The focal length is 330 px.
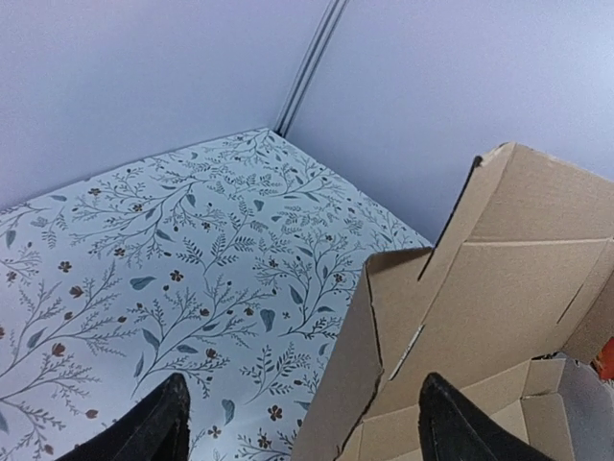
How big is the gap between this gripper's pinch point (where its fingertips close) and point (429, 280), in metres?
0.091

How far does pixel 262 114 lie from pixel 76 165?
0.468 meters

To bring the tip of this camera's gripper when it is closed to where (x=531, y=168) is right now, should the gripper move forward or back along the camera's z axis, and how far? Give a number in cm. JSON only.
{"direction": "forward", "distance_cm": 3.8}

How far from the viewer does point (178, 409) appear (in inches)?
3.25

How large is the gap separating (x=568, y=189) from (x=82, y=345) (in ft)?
1.387

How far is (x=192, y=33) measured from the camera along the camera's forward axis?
1.407 ft

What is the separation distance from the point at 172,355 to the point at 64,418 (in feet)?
0.434

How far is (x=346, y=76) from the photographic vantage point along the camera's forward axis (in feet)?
2.412

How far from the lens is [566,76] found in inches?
18.80

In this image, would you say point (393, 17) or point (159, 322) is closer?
point (159, 322)

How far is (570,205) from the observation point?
15.9 centimetres

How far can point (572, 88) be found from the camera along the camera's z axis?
0.480 m

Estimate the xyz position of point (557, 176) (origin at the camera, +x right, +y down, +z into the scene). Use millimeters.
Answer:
(139, -27, 140)

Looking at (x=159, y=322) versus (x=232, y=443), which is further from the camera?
(x=159, y=322)

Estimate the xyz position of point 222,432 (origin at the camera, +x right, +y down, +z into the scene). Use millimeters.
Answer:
(-79, 199, 265)

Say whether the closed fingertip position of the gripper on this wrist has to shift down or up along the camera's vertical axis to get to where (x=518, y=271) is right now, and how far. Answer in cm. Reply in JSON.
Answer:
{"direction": "up", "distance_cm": 2.3}

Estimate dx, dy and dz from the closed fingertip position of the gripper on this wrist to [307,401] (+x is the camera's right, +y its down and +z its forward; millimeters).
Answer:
(3, 142, 233)

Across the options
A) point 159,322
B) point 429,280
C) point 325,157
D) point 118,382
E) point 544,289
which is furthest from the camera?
point 325,157

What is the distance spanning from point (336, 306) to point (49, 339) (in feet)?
1.203

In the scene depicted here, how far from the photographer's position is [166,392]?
0.255ft

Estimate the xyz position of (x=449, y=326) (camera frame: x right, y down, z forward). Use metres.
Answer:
(0.094, 0.065, 0.191)

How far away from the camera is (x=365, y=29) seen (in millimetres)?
668

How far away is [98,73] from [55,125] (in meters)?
0.089

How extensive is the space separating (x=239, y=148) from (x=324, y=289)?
0.373 m

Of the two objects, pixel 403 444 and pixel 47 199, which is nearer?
pixel 403 444

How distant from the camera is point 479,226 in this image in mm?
144

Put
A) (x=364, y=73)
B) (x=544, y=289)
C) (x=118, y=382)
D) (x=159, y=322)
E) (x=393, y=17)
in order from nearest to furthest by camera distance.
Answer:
(x=544, y=289) < (x=118, y=382) < (x=159, y=322) < (x=393, y=17) < (x=364, y=73)
